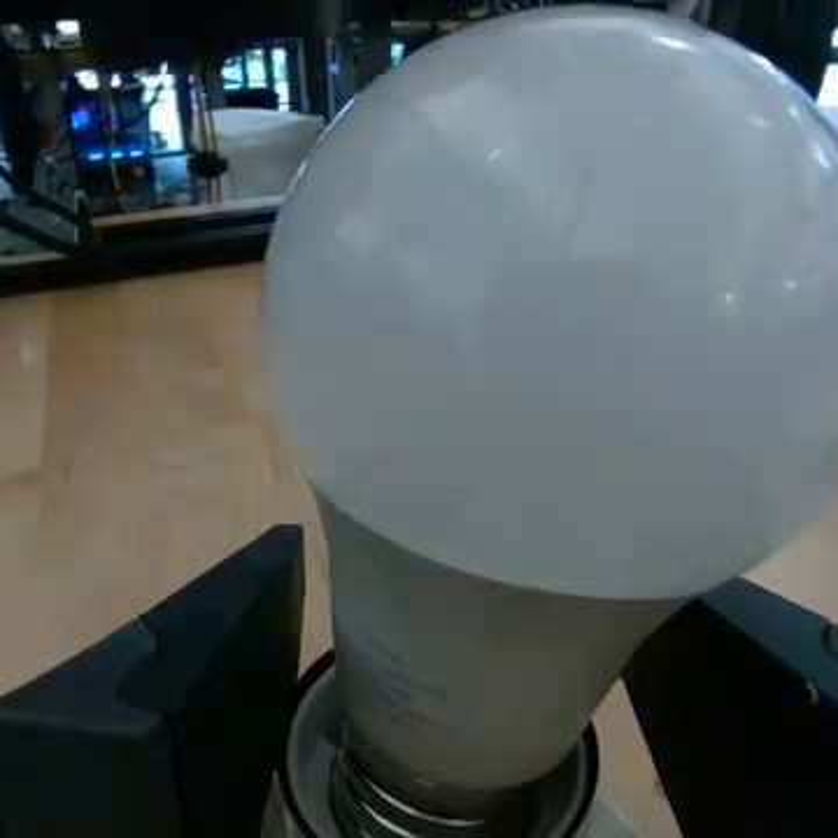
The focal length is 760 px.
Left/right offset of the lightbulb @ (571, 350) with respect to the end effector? Right by 0.003 m.
